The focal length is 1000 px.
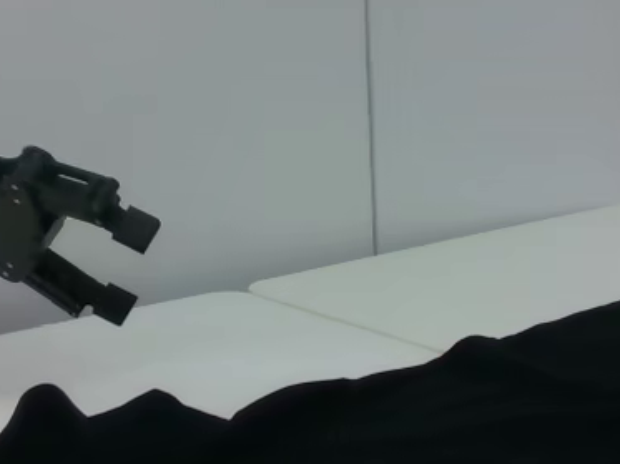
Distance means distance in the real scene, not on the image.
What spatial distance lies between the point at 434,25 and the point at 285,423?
62.6 cm

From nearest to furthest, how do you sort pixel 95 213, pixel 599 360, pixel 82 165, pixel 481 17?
pixel 95 213, pixel 599 360, pixel 82 165, pixel 481 17

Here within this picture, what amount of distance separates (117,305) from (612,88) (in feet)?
2.630

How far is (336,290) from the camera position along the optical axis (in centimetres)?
91.7

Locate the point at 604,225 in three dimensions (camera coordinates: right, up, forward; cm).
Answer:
(33.1, 0.8, 115.3)

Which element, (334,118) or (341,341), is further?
(334,118)

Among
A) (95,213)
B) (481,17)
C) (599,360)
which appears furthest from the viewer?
(481,17)

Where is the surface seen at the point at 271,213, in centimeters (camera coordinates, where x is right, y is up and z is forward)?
(-3.9, 1.9, 102.1)

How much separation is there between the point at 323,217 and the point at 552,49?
35.4cm

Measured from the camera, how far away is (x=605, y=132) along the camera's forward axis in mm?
1240

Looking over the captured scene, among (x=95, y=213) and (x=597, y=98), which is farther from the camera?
(x=597, y=98)

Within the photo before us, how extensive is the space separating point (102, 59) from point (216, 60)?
0.375ft

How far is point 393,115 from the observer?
1.078 m

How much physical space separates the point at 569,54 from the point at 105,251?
599 millimetres

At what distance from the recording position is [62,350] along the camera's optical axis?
76.7cm

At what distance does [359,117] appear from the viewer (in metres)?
1.057

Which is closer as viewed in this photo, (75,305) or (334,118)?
(75,305)

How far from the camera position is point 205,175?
97.7 cm

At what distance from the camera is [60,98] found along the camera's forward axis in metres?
0.896

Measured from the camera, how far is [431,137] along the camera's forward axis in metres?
1.108

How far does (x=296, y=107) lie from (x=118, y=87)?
18.9cm

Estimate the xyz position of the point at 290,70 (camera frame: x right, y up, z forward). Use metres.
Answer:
(-0.020, 0.162, 1.006)

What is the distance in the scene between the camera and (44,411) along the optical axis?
579mm
